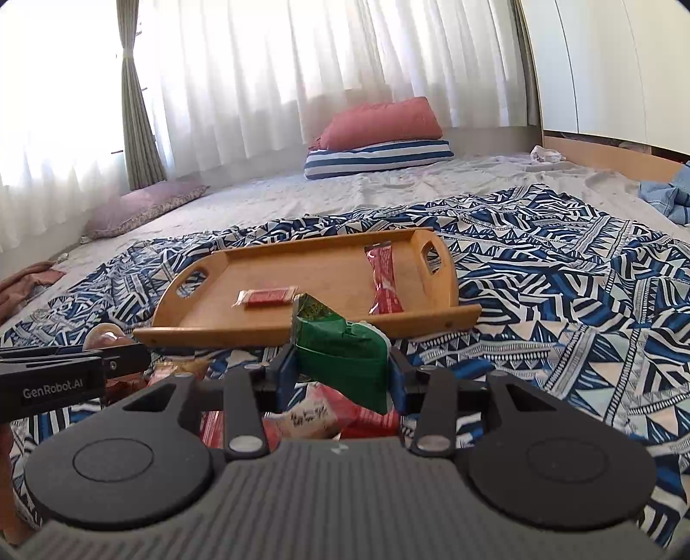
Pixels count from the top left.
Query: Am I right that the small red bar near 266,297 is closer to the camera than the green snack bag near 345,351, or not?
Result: nope
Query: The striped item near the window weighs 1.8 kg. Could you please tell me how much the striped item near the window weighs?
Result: 1.8 kg
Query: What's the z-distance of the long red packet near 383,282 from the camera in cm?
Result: around 34.3 cm
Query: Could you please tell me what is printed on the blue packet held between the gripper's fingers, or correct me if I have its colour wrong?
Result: The held packet is green, not blue.
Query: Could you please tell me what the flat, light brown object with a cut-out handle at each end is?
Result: It is a serving tray.
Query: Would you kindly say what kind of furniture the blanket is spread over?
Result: It looks like a bed.
